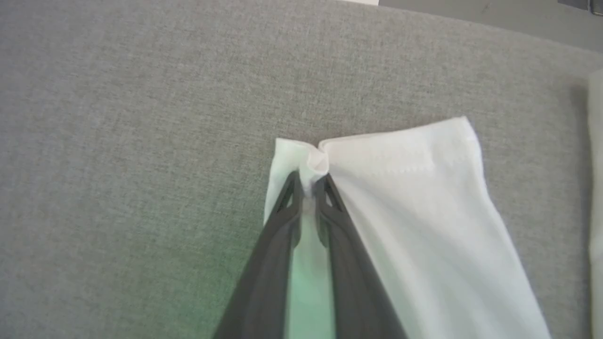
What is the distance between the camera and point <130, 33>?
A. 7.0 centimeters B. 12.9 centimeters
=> B
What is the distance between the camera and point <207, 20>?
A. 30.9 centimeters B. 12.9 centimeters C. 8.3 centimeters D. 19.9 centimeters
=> B
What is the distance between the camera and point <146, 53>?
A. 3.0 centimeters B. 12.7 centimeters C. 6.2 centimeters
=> B
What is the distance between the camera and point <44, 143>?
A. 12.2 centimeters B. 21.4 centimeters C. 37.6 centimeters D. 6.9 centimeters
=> A
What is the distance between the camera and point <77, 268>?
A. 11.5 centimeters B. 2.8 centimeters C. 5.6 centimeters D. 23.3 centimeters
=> A
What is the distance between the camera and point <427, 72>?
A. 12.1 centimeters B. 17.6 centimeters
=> A
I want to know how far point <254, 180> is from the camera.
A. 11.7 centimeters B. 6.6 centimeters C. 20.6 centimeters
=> A
